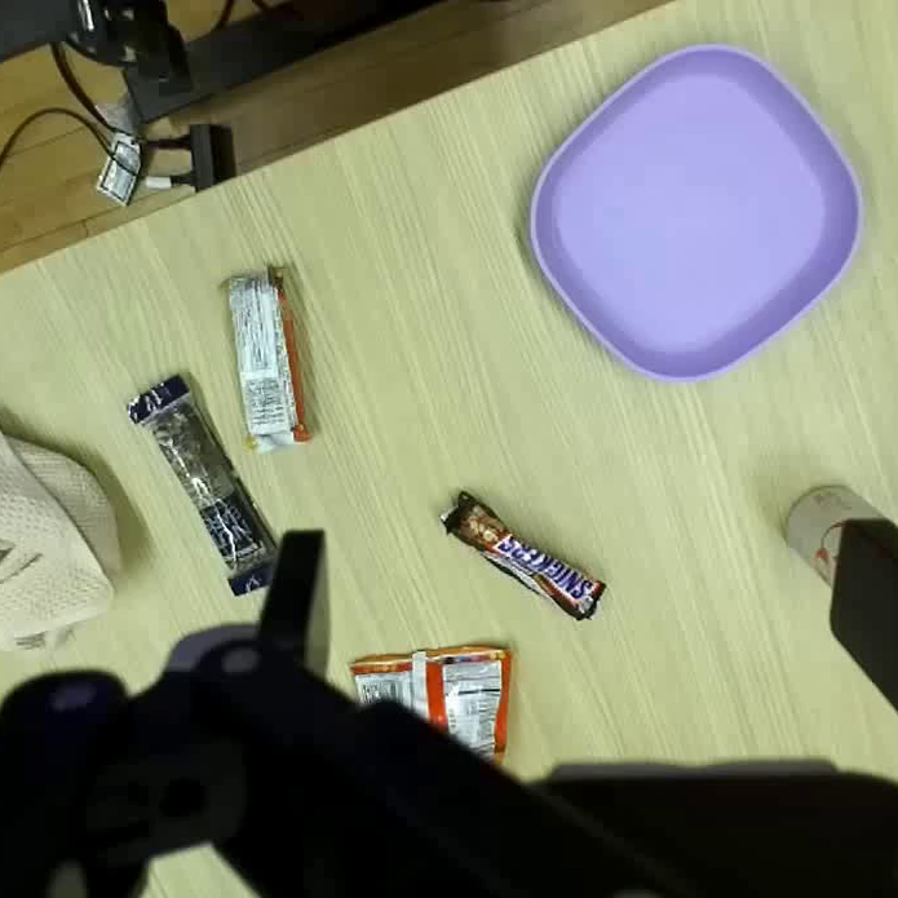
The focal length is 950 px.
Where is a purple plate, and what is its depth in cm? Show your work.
Pixel: (698, 198)
Edges: (602, 105), (788, 323)
Size in pixels = sqrt((788 - 602)^2 + (323 - 105)^2) = 287 px
True size: about 18.5 cm
Depth = focal length * true size / size in pixels = 950 * 18.5 / 287 = 61.2 cm
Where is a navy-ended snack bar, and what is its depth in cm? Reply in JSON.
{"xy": [164, 411], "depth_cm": 65.9}
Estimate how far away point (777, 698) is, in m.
0.709
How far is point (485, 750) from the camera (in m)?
0.695
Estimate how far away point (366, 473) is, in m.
0.680
